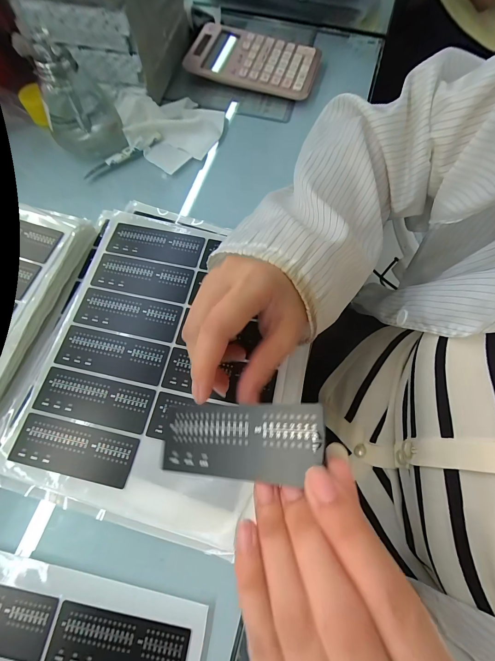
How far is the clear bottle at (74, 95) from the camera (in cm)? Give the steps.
Opposite edges: (34, 34), (105, 160)
Actual size ≈ 16.6 cm
Size in the image = √((105 − 34)² + (160 − 34)²) = 145 px
Focal length ≈ 280 px
Depth = focal length × actual size / size in the image = 280 × 16.6 / 145 = 32.1 cm
